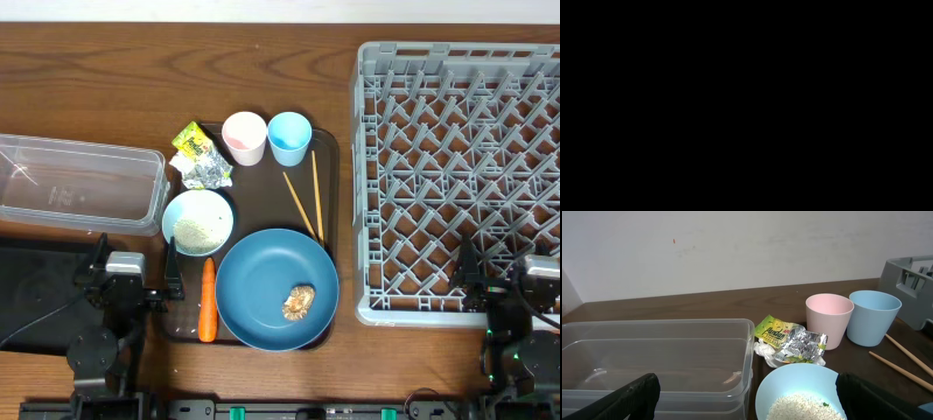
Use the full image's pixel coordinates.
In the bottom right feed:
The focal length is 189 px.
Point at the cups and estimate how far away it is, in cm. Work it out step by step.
Position in the image: (828, 318)
Edge pixels: (806, 312), (846, 327)
Size in the image = √((846 - 806)² + (327 - 312)²) = 43 px
Actual size ≈ 6.9 cm
Depth = focal length · actual size / size in the image = 189 · 6.9 / 43 = 30.3 cm
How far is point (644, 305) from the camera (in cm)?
56.2
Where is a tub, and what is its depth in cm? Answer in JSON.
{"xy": [655, 357], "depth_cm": 32.1}
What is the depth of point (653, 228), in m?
0.522
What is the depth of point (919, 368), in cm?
28.5
